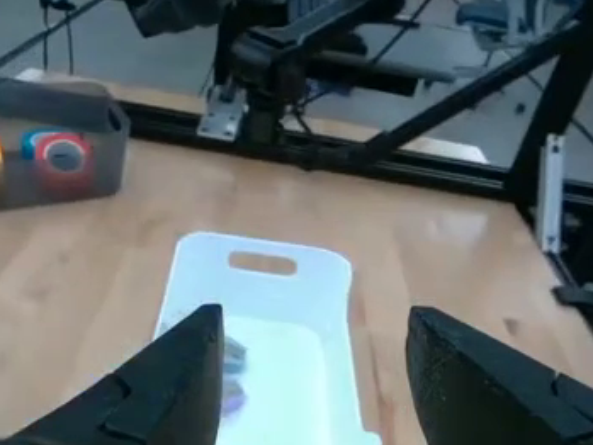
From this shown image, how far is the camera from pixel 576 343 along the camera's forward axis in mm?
549

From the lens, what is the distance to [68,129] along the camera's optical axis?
0.633 m

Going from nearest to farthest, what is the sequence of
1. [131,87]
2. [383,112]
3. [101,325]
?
[101,325]
[131,87]
[383,112]

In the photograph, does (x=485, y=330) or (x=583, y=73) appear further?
(x=583, y=73)

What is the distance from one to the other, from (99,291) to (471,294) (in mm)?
371

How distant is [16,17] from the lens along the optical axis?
12.041ft

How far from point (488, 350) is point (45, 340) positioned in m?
0.412

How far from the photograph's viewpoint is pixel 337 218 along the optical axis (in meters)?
0.659

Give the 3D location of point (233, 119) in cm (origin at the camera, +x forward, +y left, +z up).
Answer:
(78.1, 9.0, 14.6)

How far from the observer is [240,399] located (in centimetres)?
39.6

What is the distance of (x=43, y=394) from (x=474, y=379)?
1.239ft

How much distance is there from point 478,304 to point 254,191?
0.287 meters

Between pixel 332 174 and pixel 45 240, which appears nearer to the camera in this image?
pixel 45 240

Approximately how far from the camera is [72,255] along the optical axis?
1.672 feet

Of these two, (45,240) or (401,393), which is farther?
(45,240)

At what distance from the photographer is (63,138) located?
22.79 inches

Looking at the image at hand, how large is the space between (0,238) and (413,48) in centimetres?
89.6

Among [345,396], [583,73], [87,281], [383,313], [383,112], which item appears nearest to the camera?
[345,396]

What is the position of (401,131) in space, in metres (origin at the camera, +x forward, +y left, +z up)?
(0.733, -0.137, 0.119)

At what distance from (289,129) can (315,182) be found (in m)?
0.117

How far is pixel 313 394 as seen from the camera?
42.6 centimetres

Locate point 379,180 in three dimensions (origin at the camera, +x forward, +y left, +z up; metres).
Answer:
(0.762, -0.112, 0.057)

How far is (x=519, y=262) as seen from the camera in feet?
2.145
